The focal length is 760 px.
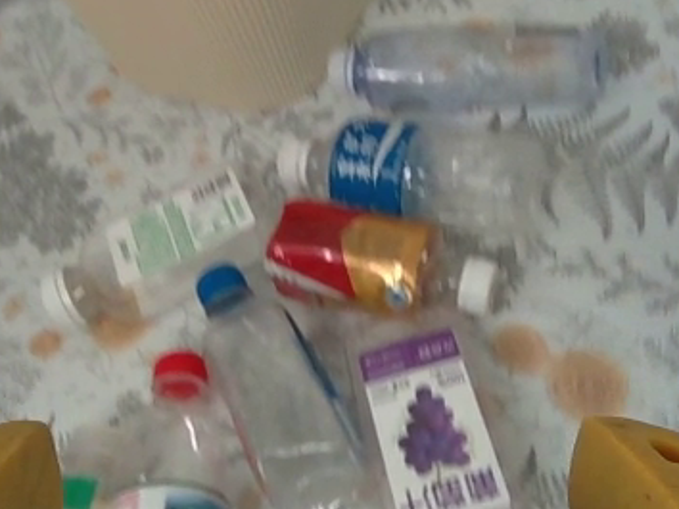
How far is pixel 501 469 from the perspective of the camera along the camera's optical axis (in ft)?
1.209

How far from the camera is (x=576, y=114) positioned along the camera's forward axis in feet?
1.664

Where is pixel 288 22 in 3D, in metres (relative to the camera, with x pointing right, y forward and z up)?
(-0.035, 0.505, 0.159)

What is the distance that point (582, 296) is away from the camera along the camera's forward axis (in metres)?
0.443

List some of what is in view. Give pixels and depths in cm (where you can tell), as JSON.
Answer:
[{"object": "blue-capped clear bottle", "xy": [280, 394]}, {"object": "purple-labelled bottle", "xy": [434, 442], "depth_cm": 37.9}]

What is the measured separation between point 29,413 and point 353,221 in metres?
0.243

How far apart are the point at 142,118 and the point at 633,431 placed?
0.556 meters

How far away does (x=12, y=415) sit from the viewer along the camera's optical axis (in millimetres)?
485

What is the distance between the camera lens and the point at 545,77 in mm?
490

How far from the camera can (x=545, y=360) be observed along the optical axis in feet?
1.410

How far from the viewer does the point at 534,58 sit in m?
0.485

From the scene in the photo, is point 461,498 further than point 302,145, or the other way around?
point 302,145

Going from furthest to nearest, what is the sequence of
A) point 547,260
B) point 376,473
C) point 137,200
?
point 137,200 > point 547,260 > point 376,473

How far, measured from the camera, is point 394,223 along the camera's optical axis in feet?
1.406

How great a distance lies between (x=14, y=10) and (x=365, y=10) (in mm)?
359

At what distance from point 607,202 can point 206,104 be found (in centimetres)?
29.9

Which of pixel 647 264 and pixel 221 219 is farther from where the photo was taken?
pixel 221 219

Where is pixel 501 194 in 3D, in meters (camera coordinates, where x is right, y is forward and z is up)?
(0.101, 0.477, 0.038)
